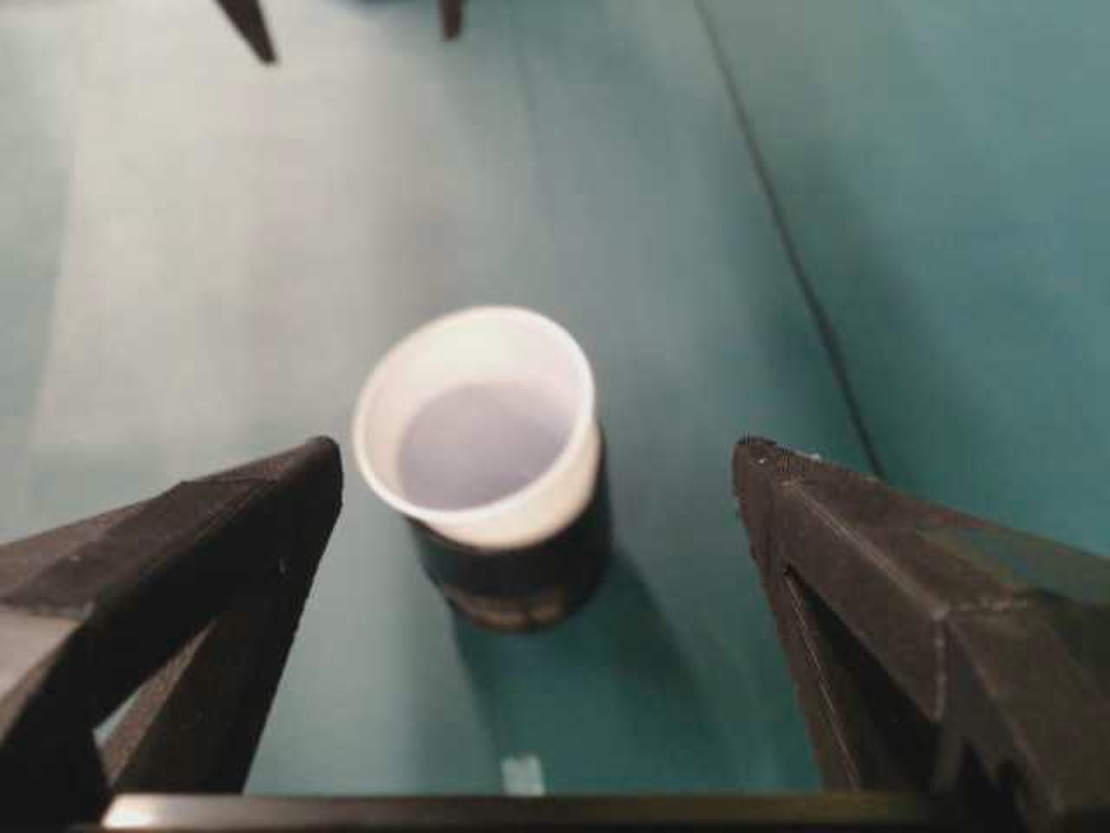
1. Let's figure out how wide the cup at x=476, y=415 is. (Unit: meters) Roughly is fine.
0.07 m.
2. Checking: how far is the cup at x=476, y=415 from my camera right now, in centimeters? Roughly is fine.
38 cm.
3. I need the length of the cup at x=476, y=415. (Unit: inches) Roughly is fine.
4 in.
